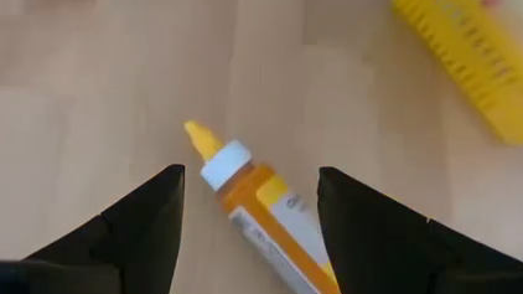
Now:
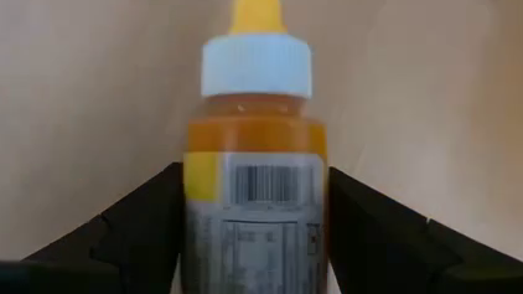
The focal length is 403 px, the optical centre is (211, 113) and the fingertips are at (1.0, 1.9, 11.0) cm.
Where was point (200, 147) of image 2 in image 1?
[233, 207]
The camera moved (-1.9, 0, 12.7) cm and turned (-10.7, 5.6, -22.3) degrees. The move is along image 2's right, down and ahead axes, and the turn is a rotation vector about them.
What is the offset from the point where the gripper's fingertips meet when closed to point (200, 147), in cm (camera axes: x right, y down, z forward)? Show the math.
Match in image 1: (233, 207)
Lens distortion: small, but the point shifts too little to triangulate reliably
Depth by eye: about 9.0 cm
Right of the camera = (x - centre x) * depth / focal length = (200 - 211) * 9.0 / 403 = -0.2 cm
Down from the camera = (y - centre y) * depth / focal length = (147 - 113) * 9.0 / 403 = 0.8 cm
Offset = (right, down, depth) - fingertips = (-0.2, 0.8, 9.0) - (1.0, 1.9, 11.0) = (-1.2, -1.1, -2.0) cm
Between the fingers? maybe
